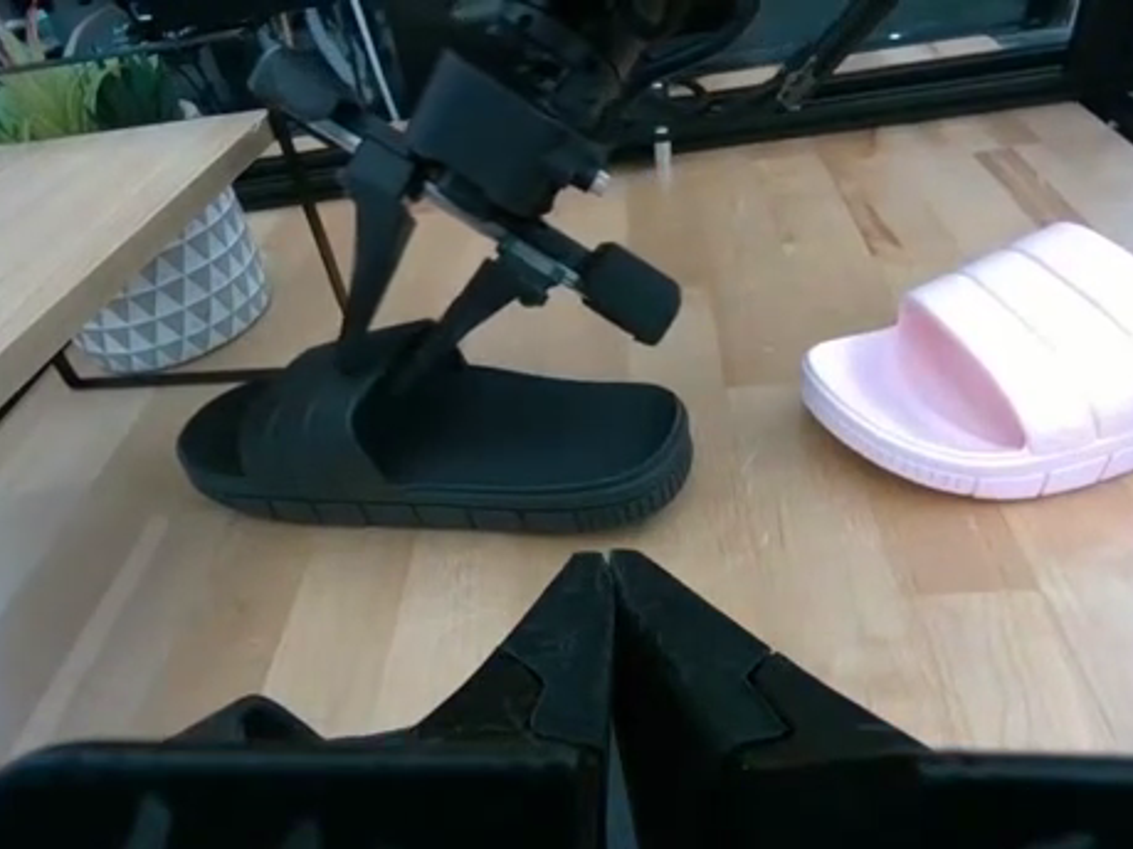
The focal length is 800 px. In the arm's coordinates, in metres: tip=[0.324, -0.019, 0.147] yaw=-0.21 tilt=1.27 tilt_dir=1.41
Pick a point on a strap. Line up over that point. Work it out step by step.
Strap: at (290, 415)
Going straight down, the gripper lands: below the picture
Gap right in the picture: about -0.127 m
Gap up in the picture: about 0.202 m
Picture right, in the arm's axes = (cos(yaw), sin(yaw)) = (cos(-0.21), sin(-0.21)) = (0.978, -0.208)
Picture up, in the arm's axes = (-sin(yaw), cos(yaw)) = (0.208, 0.978)
Move = gap right * picture right + gap up * picture up = -0.127 * (0.978, -0.208) + 0.202 * (0.208, 0.978) = (-0.082, 0.224) m
Goal = tip + move = (0.324, -0.019) + (-0.082, 0.224) = (0.242, 0.205) m
Distance to move = sqrt((-0.082)^2 + 0.224^2) = 0.239 m
Lined up before moving (within 0.02 m)? 0.239 >= 0.02, so no
